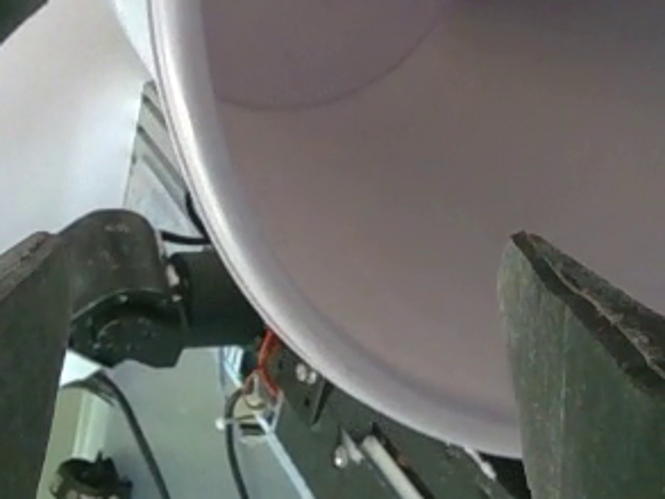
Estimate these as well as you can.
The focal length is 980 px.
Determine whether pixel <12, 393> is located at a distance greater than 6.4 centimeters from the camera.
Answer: Yes
